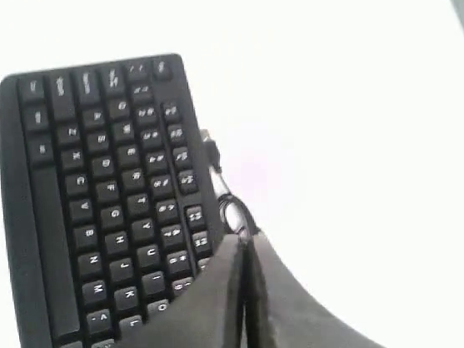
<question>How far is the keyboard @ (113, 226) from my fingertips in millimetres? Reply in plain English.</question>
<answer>Something like 195 mm.</answer>
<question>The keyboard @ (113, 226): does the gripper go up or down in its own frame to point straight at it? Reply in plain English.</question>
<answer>It's down.</answer>
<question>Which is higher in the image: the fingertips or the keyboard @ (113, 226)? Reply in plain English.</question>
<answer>In the image, the keyboard @ (113, 226) appears higher than the fingertips.</answer>
